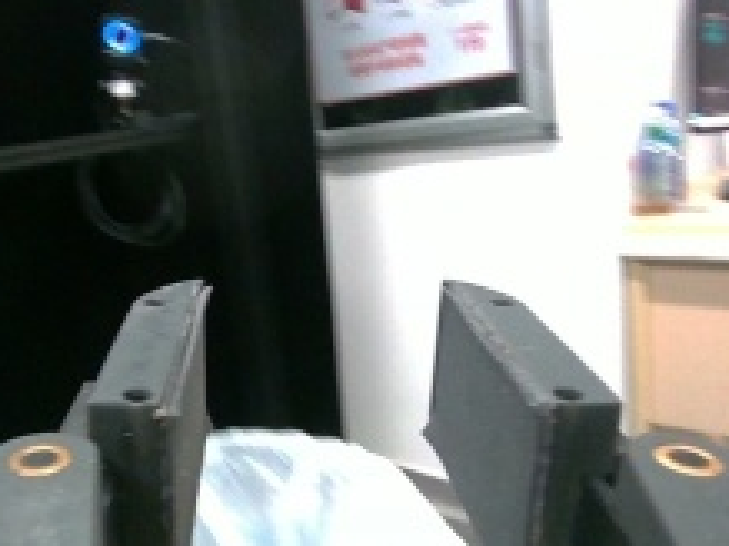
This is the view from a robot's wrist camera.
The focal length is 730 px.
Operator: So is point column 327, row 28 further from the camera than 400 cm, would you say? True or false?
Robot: False.
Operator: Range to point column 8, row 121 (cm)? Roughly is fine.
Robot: 124 cm.
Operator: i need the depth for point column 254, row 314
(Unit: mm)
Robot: 1563 mm.
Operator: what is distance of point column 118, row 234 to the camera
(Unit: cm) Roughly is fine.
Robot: 145 cm.
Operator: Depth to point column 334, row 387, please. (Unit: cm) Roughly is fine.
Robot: 166 cm.
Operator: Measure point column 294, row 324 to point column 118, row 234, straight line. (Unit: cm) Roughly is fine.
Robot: 43 cm.
